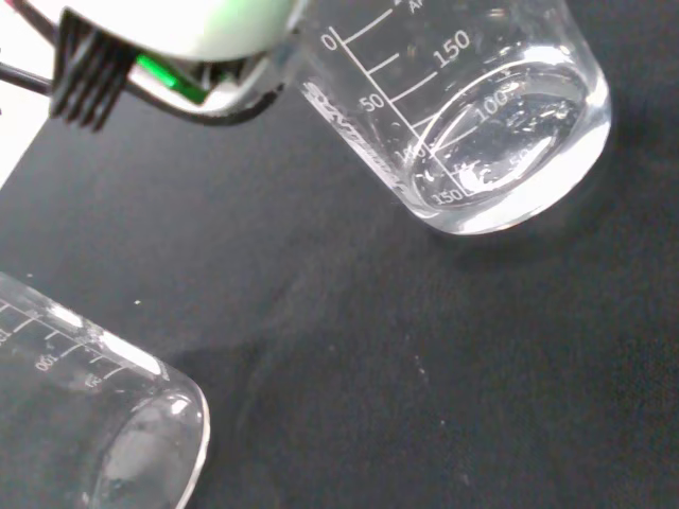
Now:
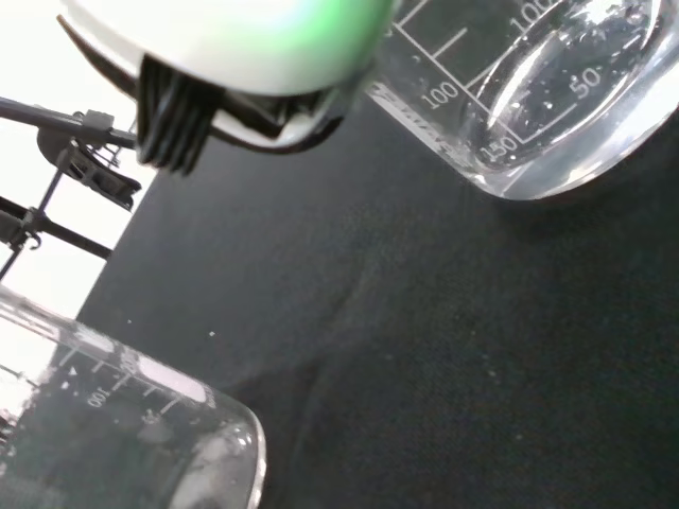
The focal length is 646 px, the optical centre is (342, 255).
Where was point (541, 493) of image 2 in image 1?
[460, 466]
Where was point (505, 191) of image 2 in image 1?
[439, 225]
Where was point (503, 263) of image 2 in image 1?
[433, 282]
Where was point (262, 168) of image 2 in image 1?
[185, 141]
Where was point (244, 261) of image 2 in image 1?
[170, 235]
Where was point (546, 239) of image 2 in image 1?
[470, 268]
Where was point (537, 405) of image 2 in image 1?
[458, 400]
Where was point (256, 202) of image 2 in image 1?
[180, 176]
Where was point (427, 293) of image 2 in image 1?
[365, 297]
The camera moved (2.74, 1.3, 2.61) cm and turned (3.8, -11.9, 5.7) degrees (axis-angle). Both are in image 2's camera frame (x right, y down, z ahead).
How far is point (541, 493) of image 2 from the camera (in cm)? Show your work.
In image 1: (460, 466)
Lens distortion: small
Without the rotation = (460, 466) rotated by (-3.8, 11.9, -5.7) degrees = (636, 510)
Parallax in x = 636 − 541 = 95 px
Pixels from centre = 636 − 342 = 294 px
Depth = (focal length × move right − pixels from centre × move ahead) ÷ parallax = (646 × 2.74 − 294 × 2.61) ÷ 95 = (1770.04 − 767.34) ÷ 95 = 1002.7 ÷ 95 = 10.6 cm
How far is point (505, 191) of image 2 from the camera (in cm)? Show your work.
In image 1: (439, 225)
Lens distortion: small
Without the rotation = (439, 225) rotated by (-3.8, 11.9, -5.7) degrees = (581, 251)
Parallax in x = 581 − 505 = 76 px
Pixels from centre = 581 − 342 = 239 px
Depth = (focal length × move right − pixels from centre × move ahead) ÷ parallax = (646 × 2.74 − 239 × 2.61) ÷ 76 = (1770.04 − 623.79) ÷ 76 = 1146.25 ÷ 76 = 15.1 cm
